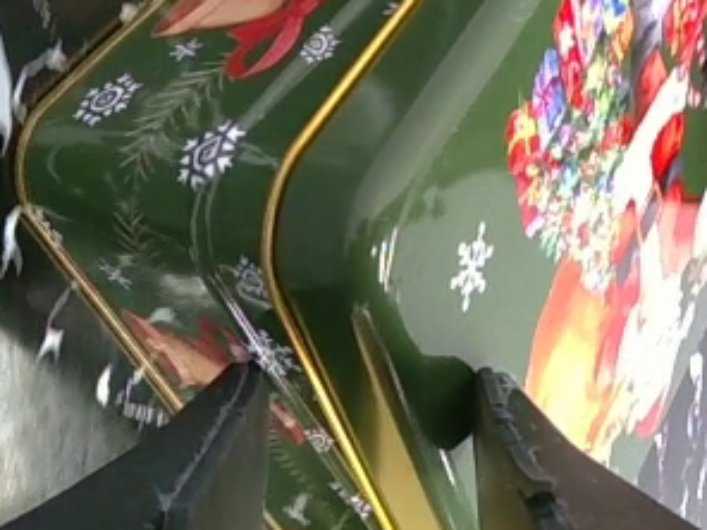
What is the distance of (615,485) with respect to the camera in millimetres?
97

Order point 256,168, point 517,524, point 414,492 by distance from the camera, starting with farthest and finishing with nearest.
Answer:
point 414,492 > point 256,168 > point 517,524

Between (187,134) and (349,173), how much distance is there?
0.085ft

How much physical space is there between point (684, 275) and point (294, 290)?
0.155m

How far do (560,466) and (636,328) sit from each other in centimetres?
11.6

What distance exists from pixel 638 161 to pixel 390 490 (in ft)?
0.299

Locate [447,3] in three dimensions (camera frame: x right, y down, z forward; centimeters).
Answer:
(1.3, -3.7, 13.3)

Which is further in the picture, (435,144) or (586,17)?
(586,17)

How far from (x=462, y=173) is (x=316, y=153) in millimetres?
23

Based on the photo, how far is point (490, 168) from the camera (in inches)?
5.33

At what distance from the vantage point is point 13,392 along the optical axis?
0.523ft

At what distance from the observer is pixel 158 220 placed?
12.3cm

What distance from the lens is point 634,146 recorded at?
7.28 inches

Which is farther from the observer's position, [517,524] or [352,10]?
[352,10]

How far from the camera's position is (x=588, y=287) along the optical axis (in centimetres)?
17.9

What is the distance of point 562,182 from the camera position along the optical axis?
0.519 feet

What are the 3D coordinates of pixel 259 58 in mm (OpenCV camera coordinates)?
(-14, -30, 135)

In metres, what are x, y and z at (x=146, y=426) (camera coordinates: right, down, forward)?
(-0.041, 0.032, 0.186)

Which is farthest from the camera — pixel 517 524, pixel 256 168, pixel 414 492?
pixel 414 492

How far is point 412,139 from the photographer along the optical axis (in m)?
0.119

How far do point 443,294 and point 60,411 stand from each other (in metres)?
0.078

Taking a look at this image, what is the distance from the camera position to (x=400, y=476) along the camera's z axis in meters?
0.137
